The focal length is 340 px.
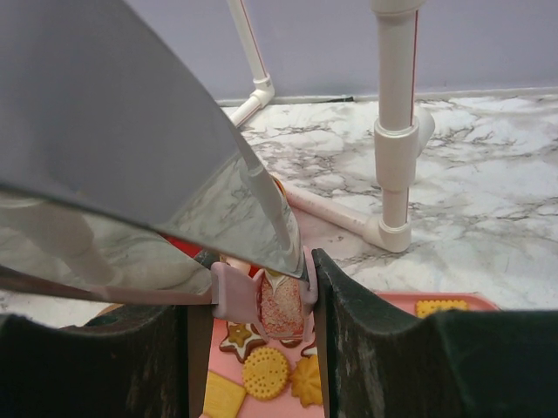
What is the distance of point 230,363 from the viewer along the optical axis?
1.161ft

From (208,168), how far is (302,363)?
296 mm

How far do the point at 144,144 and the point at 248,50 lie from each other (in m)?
0.60

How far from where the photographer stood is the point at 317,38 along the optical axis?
1.863 feet

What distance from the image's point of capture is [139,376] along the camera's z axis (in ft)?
0.21

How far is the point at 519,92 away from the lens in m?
0.50

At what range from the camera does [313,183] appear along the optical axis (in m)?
0.50

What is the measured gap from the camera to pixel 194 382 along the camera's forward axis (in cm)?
10.1

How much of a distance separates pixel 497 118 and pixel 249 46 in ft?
1.34

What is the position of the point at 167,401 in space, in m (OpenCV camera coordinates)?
(-0.027, 0.046, 0.081)

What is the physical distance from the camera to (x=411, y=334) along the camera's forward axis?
4.4 centimetres

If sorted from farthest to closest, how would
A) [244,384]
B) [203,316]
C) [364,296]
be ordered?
1. [244,384]
2. [203,316]
3. [364,296]

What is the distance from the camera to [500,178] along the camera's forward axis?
0.42 meters

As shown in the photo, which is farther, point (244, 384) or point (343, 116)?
point (343, 116)

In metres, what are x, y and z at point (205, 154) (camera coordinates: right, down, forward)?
(-0.017, -0.012, 0.075)

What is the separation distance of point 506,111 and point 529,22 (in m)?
0.12

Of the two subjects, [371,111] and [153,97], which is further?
[371,111]

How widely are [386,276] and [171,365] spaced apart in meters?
0.33

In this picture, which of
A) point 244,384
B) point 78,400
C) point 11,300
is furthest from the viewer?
point 11,300

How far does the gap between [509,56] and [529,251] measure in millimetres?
313

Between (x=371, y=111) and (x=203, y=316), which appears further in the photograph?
(x=371, y=111)

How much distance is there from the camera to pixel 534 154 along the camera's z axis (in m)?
0.42

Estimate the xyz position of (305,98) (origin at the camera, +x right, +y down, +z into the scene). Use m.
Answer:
(0.045, -0.214, 0.646)
